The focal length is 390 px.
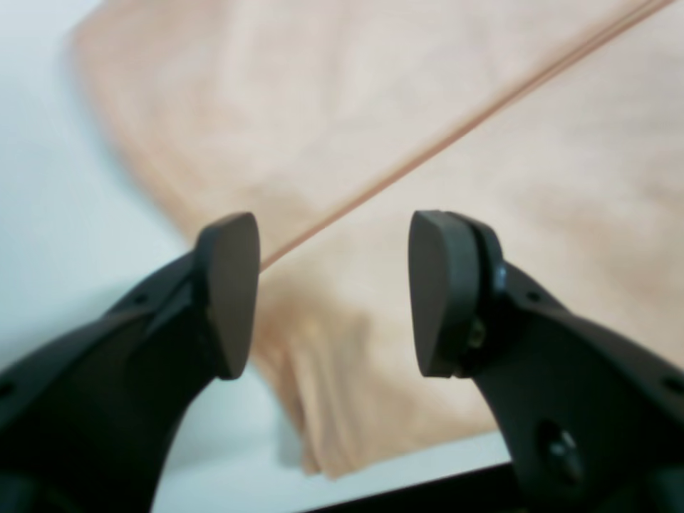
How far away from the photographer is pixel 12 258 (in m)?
0.259

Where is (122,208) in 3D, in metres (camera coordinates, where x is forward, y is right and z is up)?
(0.234, -0.133, 0.029)

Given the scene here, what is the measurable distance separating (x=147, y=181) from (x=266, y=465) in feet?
0.617

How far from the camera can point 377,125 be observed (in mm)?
194

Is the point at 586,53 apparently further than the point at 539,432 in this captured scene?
Yes

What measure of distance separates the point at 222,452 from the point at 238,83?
0.223 metres

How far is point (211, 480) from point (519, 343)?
0.249 meters

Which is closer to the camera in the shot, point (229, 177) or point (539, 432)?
point (539, 432)

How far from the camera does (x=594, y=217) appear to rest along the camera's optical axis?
178 mm

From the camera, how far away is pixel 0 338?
27.2 cm

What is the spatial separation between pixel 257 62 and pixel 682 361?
0.254m

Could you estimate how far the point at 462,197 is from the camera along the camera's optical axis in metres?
0.189

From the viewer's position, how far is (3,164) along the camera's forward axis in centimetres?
25.0

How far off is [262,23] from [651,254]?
8.62 inches

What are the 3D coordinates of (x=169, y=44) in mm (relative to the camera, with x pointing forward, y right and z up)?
(213, -95, 117)

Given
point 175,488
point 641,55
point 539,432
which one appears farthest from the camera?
point 175,488

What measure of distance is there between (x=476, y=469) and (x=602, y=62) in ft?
0.692

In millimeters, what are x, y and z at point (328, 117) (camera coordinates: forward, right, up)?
(199, -7, 71)

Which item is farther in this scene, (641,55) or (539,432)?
(641,55)

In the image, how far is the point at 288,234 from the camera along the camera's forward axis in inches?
8.35

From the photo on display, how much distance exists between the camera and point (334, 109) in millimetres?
198

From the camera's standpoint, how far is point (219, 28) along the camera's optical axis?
0.206m

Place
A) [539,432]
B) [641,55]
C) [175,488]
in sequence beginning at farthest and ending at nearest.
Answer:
1. [175,488]
2. [641,55]
3. [539,432]
